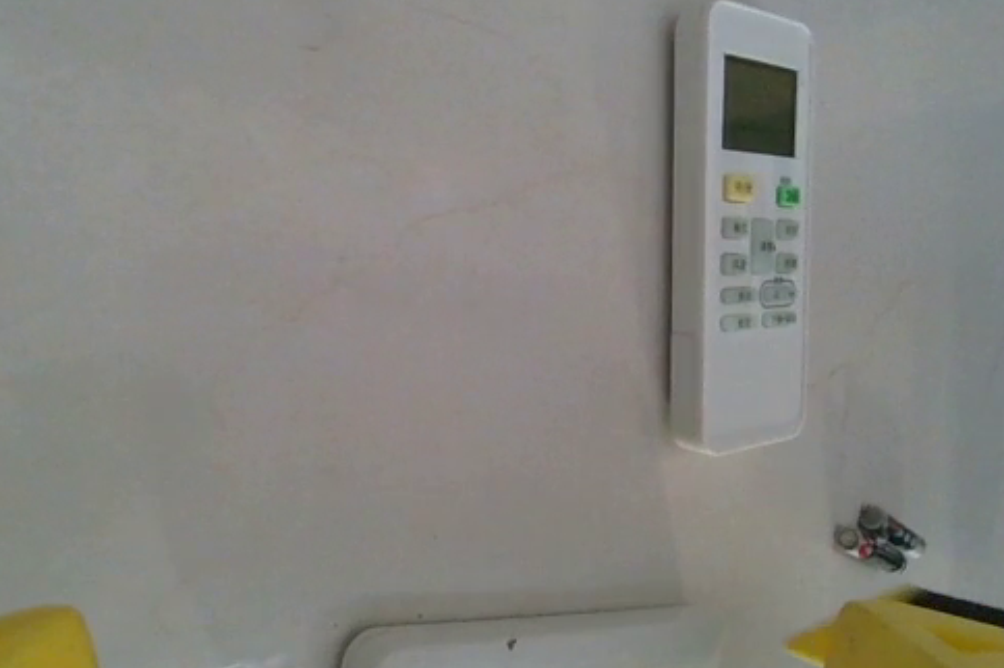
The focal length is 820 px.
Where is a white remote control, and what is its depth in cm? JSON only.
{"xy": [743, 57], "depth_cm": 23.5}
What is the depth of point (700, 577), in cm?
26.4
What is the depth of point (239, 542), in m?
0.171
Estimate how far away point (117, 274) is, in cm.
15.3
